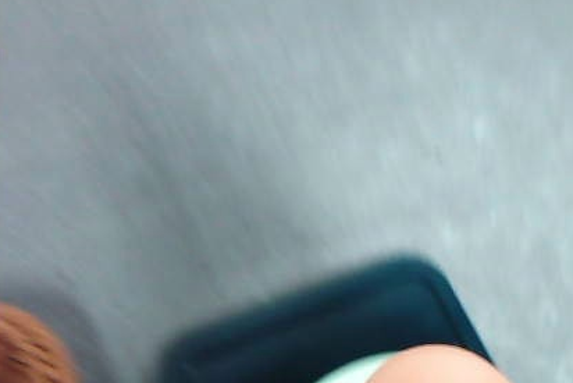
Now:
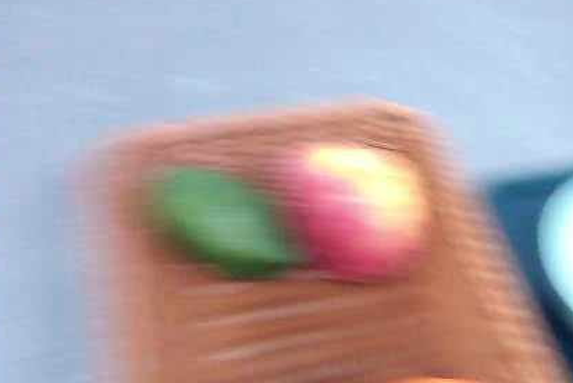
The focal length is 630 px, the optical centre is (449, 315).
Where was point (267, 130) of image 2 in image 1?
out of view
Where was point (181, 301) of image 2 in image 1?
out of view
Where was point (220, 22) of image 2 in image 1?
out of view
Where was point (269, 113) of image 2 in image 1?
out of view
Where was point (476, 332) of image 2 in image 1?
out of view
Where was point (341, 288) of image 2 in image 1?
out of view
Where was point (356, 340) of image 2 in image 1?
out of view
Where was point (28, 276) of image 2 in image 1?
out of view
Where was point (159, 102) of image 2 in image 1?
out of view
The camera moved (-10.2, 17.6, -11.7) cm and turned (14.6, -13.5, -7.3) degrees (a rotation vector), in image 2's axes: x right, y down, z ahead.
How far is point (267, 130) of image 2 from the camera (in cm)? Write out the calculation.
Same point in image 1: out of view, so can't triangulate
Estimated depth: about 38.3 cm
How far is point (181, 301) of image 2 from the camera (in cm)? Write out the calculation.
Same point in image 1: out of view, so can't triangulate
Estimated depth: about 35.2 cm
